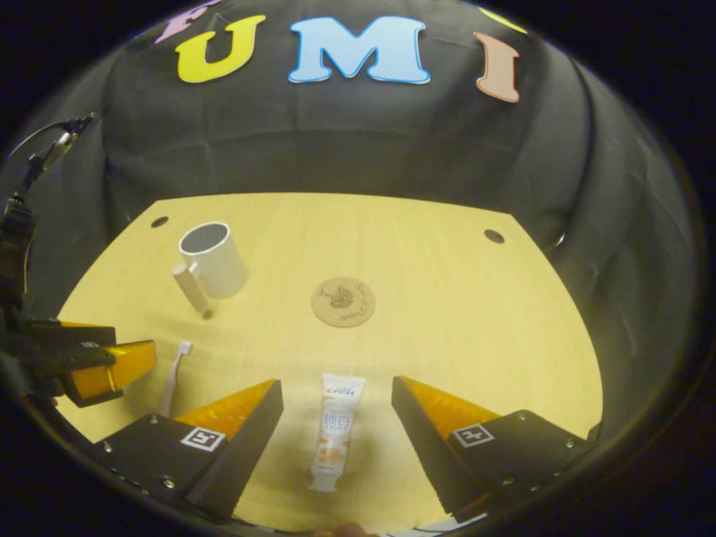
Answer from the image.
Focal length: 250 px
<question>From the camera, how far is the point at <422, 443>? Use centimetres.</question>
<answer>Roughly 8.7 centimetres from the viewpoint.</answer>
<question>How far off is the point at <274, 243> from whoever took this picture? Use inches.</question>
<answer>Approximately 17.9 inches.</answer>
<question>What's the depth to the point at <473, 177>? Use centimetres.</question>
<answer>The point at <473, 177> sits about 57.8 centimetres away.</answer>
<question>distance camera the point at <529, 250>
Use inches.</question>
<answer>Roughly 19.7 inches.</answer>
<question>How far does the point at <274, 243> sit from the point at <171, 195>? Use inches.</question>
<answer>approx 23.6 inches</answer>
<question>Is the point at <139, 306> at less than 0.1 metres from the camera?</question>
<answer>nope</answer>
